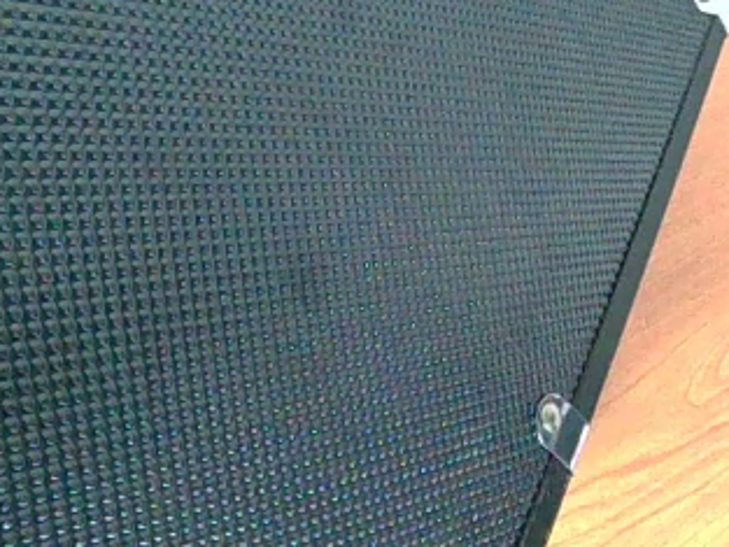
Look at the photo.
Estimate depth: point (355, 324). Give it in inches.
Somewhere near 5.7 inches.

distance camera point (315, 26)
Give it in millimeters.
It's roughly 150 millimeters from the lens.

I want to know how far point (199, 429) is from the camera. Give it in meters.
Estimated at 0.123 meters.

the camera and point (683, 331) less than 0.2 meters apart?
No

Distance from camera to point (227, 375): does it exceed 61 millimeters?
Yes

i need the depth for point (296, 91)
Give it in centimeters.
I'd estimate 14.4 centimeters.

